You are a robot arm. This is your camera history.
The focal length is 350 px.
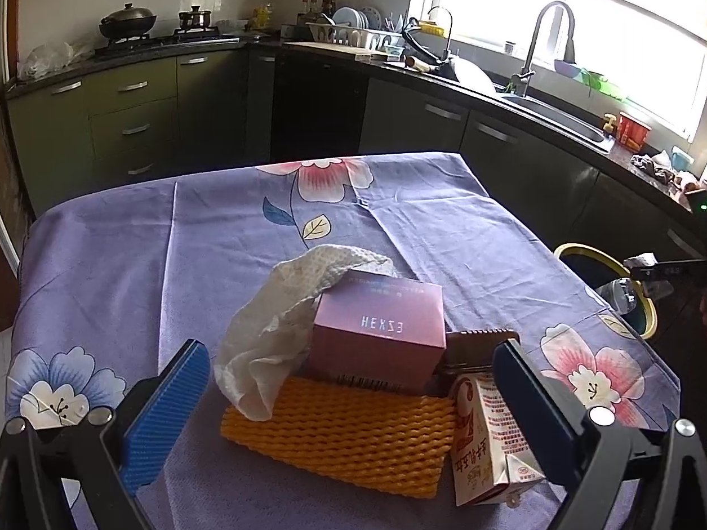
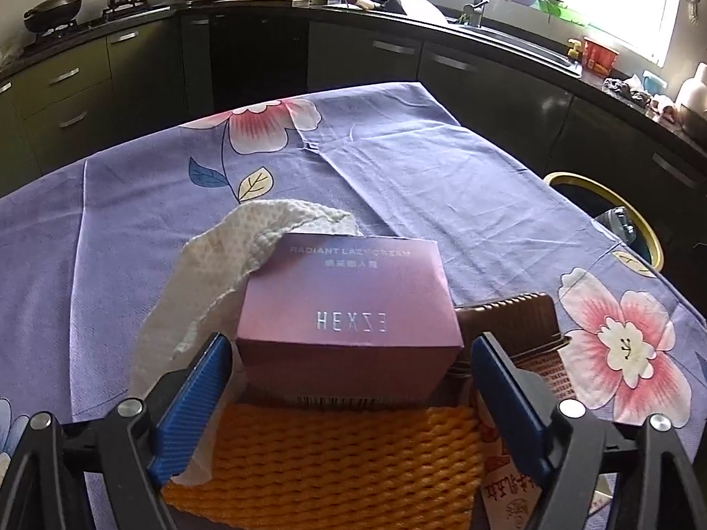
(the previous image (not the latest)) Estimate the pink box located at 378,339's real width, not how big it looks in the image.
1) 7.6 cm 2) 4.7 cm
1
